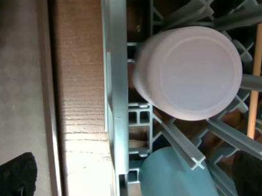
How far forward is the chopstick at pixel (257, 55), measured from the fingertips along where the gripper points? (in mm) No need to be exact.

128 millimetres

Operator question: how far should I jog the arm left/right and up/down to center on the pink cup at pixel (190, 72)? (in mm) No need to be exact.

35 millimetres right, 35 millimetres up

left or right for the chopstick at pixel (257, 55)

right

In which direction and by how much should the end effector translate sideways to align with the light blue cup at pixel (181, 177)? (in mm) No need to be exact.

43 millimetres right

